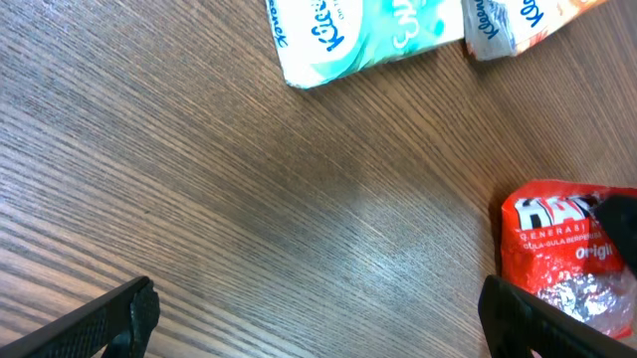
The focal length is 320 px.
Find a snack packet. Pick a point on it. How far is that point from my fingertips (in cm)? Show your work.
Where the fingertips would meet: at (316, 293), depth ≈ 9.5 cm
Snack packet: at (339, 36), depth ≈ 10.9 cm
Forward = object depth - fingertip depth = 10.9 - 9.5 = 1.4 cm
Right of the fingertips ≈ 0.8 cm
Down from the fingertips ≈ -8.2 cm
Distance = sqrt(forward^2 + right^2 + down^2) = sqrt(1.4^2 + 0.8^2 + (-8.2)^2) = 8.4 cm
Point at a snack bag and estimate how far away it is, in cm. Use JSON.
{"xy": [562, 263], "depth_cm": 18.0}
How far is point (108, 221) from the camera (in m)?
0.13
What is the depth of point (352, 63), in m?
0.12
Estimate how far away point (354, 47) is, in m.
0.11
